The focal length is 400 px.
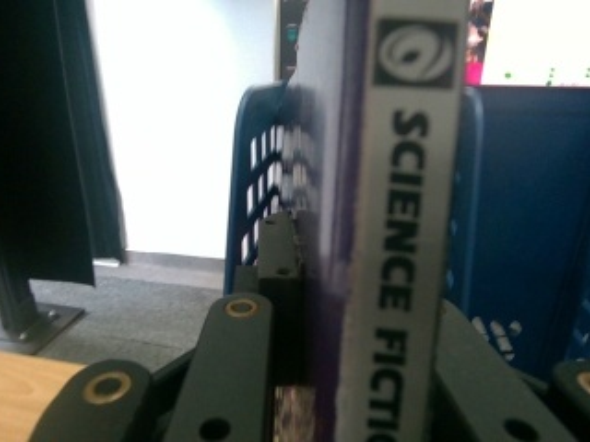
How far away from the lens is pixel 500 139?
206 mm

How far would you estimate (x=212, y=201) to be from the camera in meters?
1.749

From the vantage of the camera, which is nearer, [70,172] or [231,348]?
[231,348]

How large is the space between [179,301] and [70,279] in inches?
16.55

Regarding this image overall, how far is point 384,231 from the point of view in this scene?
0.138 ft

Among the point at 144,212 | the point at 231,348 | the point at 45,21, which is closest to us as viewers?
the point at 231,348

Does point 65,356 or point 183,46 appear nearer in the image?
point 65,356

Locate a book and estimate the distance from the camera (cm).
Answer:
(412, 229), 4.2 cm

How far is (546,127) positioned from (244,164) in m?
0.153

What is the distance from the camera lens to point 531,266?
226 mm

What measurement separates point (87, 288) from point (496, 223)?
5.943 ft

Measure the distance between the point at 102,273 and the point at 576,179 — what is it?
195.2 cm

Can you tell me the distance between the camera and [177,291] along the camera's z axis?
1696mm

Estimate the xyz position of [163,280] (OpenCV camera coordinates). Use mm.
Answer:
(-594, 269, 1773)

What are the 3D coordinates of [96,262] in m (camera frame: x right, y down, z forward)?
(-0.949, 0.198, 1.867)

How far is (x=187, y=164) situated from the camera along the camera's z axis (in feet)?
5.611

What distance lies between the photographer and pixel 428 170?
41mm

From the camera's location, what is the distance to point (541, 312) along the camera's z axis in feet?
0.767
